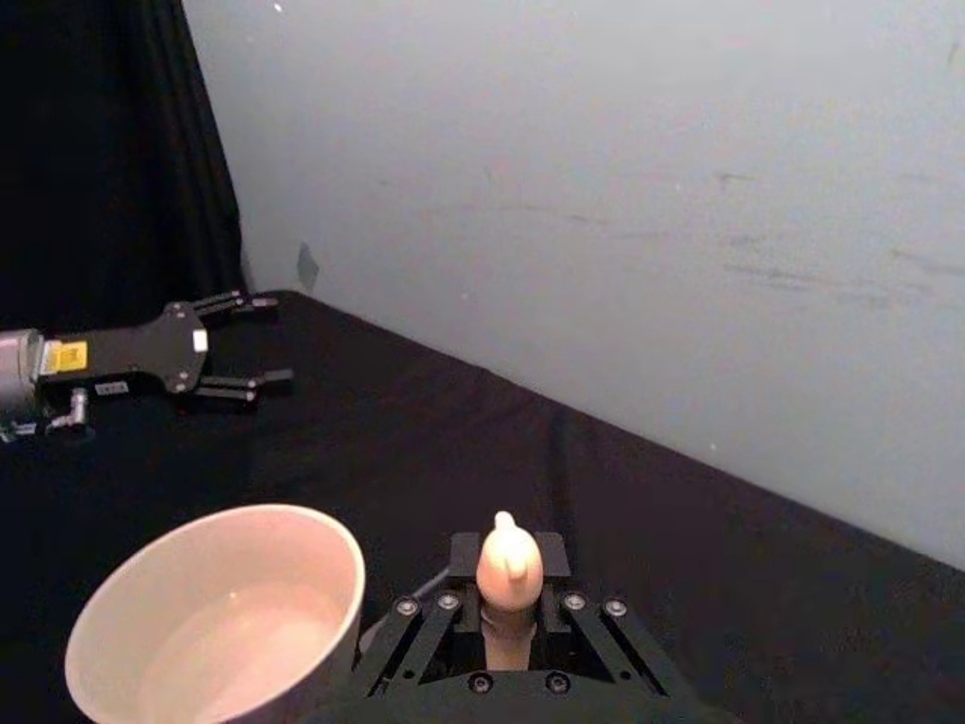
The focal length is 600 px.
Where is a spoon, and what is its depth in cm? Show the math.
Pixel: (507, 564)
Opposite edges: (480, 591), (540, 591)
Apparent size = 540 − 480 = 60 px
True size ≈ 1.4 cm
Distance = focal length × true size ÷ apparent size = 600 × 1.4 ÷ 60 = 14.0 cm
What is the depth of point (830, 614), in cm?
33.6
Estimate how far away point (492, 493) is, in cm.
44.6
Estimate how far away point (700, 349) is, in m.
0.447
